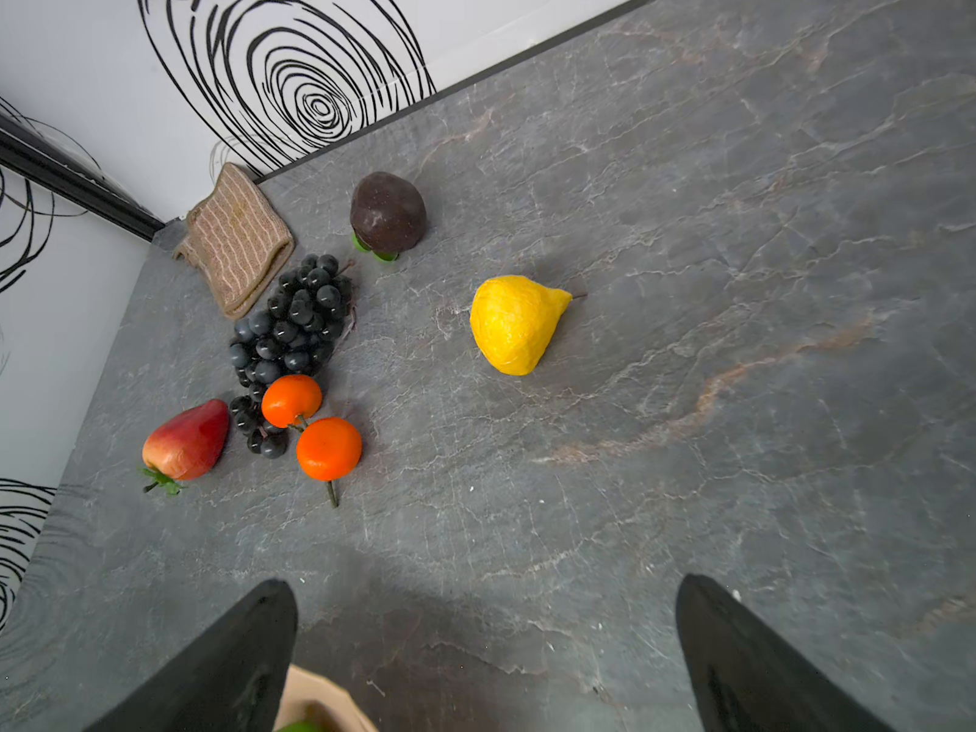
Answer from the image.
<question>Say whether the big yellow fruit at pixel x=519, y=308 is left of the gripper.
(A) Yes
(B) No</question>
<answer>(B)</answer>
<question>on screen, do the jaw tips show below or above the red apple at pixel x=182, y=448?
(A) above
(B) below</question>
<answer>(B)</answer>
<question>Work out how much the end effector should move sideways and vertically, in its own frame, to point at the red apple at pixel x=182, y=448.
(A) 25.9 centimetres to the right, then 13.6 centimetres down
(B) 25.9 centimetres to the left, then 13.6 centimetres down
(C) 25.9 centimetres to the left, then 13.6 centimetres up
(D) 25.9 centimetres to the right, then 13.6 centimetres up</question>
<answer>(B)</answer>
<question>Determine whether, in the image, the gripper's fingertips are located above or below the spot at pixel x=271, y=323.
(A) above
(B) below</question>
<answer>(B)</answer>
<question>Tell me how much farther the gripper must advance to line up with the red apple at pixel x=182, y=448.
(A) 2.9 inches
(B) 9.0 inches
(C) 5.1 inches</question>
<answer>(B)</answer>
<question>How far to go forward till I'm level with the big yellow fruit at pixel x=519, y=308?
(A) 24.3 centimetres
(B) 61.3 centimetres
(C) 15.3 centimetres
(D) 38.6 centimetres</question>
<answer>(C)</answer>
